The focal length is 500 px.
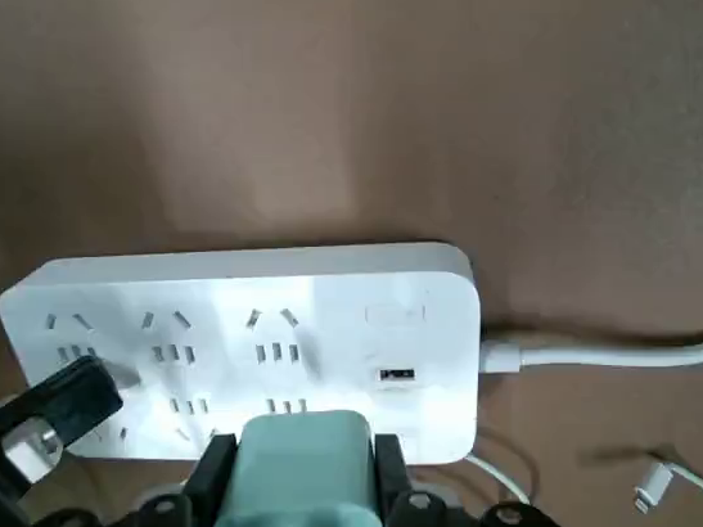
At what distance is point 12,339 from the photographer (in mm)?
190

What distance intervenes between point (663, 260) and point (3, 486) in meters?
0.239

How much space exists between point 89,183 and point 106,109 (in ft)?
0.098

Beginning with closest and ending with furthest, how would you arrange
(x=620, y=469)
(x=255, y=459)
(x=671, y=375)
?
1. (x=255, y=459)
2. (x=671, y=375)
3. (x=620, y=469)

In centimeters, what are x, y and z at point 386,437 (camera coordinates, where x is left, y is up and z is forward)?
(-1.0, -5.0, 14.2)

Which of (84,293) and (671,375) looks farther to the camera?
(671,375)

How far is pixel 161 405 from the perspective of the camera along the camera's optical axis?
0.197 metres

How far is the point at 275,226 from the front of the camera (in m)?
0.193

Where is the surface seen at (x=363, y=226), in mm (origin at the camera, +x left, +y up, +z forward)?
(-4, 14, 191)

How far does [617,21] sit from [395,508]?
157mm

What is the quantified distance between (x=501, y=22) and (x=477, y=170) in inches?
1.86

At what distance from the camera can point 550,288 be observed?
0.196m

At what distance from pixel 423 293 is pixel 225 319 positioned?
0.233ft

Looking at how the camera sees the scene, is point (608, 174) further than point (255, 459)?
Yes

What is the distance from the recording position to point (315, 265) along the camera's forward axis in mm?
176

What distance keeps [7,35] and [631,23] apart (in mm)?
207

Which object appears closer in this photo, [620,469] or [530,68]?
[530,68]

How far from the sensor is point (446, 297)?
0.554 feet

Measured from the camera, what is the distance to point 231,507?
11.6 centimetres

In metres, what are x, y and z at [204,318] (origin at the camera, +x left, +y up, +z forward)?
(0.053, -0.020, 0.179)

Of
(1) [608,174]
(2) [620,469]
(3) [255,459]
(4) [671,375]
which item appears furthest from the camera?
(2) [620,469]

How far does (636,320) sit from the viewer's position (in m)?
0.200

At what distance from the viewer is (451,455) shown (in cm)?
19.7
